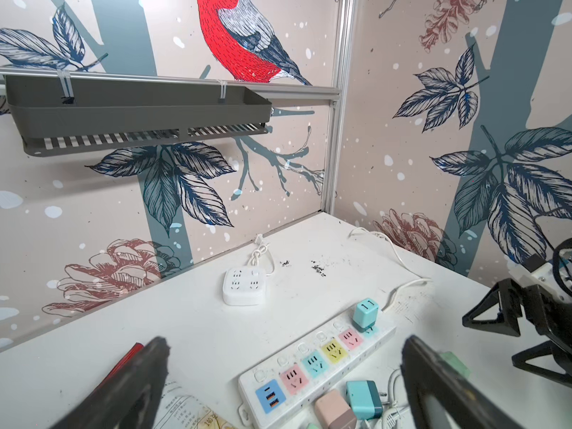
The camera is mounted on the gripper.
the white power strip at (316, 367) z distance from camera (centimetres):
39.2
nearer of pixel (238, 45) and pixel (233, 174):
pixel (238, 45)
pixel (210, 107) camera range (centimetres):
42.0
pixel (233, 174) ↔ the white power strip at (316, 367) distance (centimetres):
50.0
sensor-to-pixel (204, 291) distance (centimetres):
56.9
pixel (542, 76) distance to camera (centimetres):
47.9
